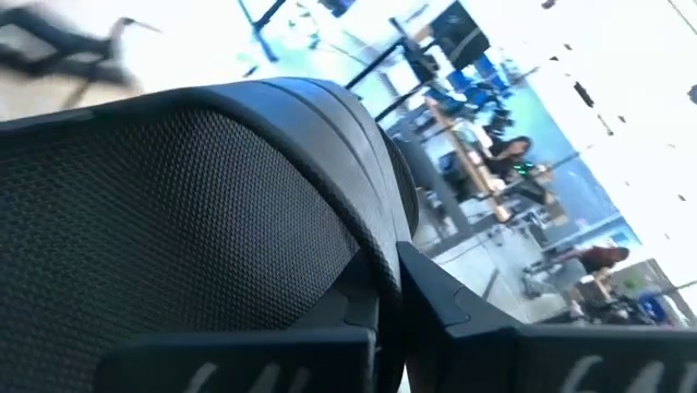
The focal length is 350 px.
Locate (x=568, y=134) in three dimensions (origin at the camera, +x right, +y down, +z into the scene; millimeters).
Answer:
(2265, -633, 3559)

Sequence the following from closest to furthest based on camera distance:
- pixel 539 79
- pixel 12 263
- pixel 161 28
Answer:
1. pixel 12 263
2. pixel 161 28
3. pixel 539 79

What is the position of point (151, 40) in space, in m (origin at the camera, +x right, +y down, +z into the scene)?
(-0.365, -0.288, 0.653)

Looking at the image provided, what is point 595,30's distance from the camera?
3284mm

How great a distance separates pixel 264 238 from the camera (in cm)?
10.7

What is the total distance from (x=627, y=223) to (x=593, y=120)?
1.124 metres

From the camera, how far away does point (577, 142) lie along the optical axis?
3548 millimetres

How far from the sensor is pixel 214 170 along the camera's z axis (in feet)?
0.320

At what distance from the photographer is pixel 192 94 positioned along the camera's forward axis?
8.2 cm

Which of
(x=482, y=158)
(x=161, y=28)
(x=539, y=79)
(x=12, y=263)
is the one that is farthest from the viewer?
(x=539, y=79)

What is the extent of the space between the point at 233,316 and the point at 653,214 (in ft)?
15.001

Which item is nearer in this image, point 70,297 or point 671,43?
point 70,297

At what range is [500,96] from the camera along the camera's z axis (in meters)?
3.579

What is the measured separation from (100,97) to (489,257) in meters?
4.435

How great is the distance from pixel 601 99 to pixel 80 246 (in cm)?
429.4

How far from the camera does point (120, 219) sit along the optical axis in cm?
8.7

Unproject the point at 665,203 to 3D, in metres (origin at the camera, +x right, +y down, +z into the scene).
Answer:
(3.145, 0.070, 3.400)

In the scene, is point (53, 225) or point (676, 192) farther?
point (676, 192)

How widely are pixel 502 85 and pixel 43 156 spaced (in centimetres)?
403.4

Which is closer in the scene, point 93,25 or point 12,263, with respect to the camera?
point 12,263

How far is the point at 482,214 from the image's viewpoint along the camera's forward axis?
3.117 m

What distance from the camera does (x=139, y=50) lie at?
24.32 inches
